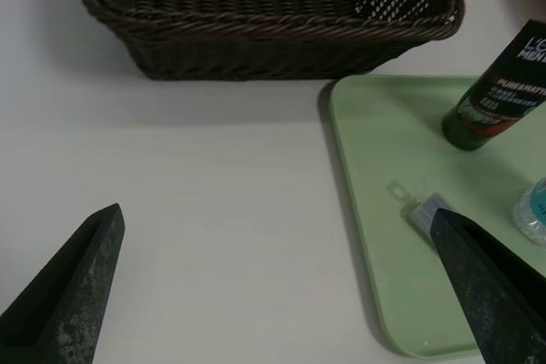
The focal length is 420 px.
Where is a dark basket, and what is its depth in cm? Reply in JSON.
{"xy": [195, 39], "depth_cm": 29.3}
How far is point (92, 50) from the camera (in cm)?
38.1
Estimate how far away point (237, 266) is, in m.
0.329
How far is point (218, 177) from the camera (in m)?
0.355
